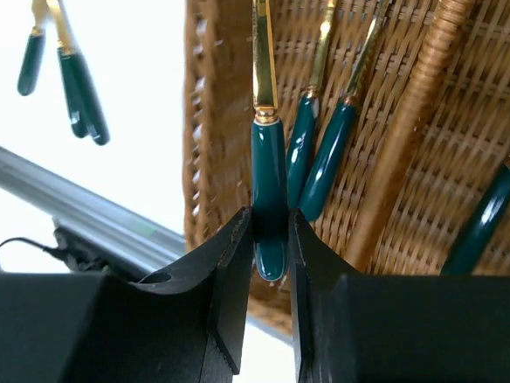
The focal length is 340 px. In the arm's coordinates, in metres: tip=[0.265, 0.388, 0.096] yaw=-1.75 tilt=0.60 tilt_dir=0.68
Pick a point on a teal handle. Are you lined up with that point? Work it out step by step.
Teal handle: at (322, 175)
Going straight down, the gripper lands at: (325, 158)
Offset right in the picture ≈ -0.001 m
Offset up in the picture ≈ -0.010 m
Picture right, in the arm's axes = (cos(yaw), sin(yaw)) = (cos(-1.75), sin(-1.75)) = (-0.178, -0.984)
Picture up, in the arm's axes = (-sin(yaw), cos(yaw)) = (0.984, -0.178)
Move = offset right * picture right + offset up * picture up = -0.001 * (-0.178, -0.984) + (-0.010) * (0.984, -0.178) = (-0.010, 0.003) m
Goal = tip + move = (0.265, 0.388) + (-0.010, 0.003) = (0.255, 0.391) m
Length of the move = sqrt((-0.010)^2 + 0.003^2) = 0.010 m
Lined up (within 0.02 m)? 0.010 < 0.02, so yes
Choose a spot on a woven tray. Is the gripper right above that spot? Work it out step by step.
Woven tray: at (464, 63)
Going straight down, the gripper lands at: (325, 158)
Offset right in the picture ≈ 0.060 m
Offset up in the picture ≈ 0.058 m
Picture right, in the arm's axes = (cos(yaw), sin(yaw)) = (cos(-1.75), sin(-1.75)) = (-0.178, -0.984)
Picture up, in the arm's axes = (-sin(yaw), cos(yaw)) = (0.984, -0.178)
Move = offset right * picture right + offset up * picture up = 0.060 * (-0.178, -0.984) + 0.058 * (0.984, -0.178) = (0.046, -0.069) m
Goal = tip + move = (0.265, 0.388) + (0.046, -0.069) = (0.311, 0.319) m
Length of the move = sqrt(0.046^2 + (-0.069)^2) = 0.083 m
Lined up (within 0.02 m)? 0.083 >= 0.02, so no
